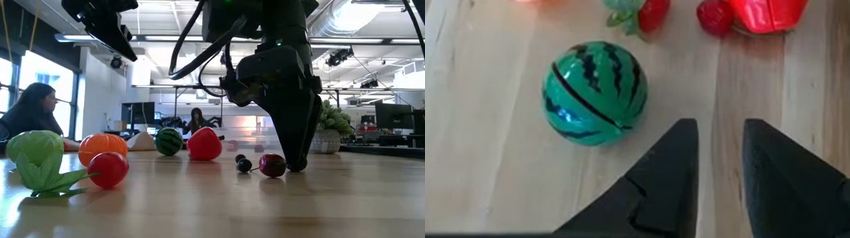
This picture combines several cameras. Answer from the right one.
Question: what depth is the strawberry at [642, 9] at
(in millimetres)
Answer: About 305 mm.

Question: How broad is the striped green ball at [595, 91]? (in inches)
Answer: About 2.3 in.

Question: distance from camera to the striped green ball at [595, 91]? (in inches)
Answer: About 9.9 in.

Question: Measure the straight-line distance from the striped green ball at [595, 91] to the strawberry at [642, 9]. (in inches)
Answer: About 3.1 in.

